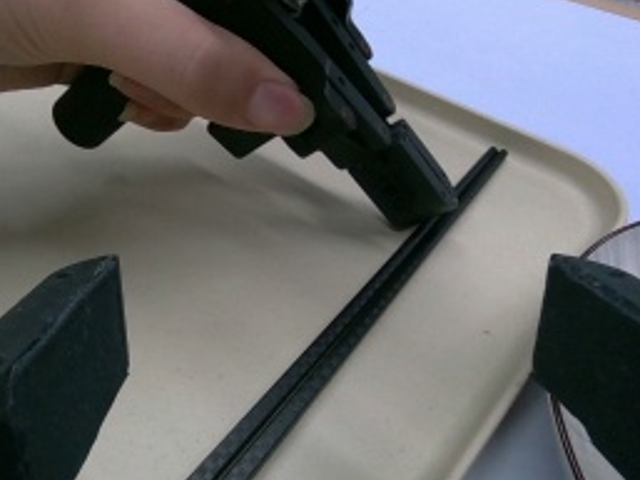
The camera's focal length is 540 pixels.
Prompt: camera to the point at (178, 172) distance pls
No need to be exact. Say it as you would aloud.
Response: Two hundred thirty-eight millimetres

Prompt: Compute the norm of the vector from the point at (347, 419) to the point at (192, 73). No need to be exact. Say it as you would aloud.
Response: One hundred seven millimetres

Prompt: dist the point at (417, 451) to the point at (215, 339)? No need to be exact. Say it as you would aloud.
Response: Seventy-one millimetres

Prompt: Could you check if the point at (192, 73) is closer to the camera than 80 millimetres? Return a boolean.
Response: False

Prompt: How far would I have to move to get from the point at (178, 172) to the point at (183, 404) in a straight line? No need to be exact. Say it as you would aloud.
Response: One hundred fifteen millimetres

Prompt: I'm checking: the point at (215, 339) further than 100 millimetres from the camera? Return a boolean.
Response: True

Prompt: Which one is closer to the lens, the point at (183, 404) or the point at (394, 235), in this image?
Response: The point at (183, 404)

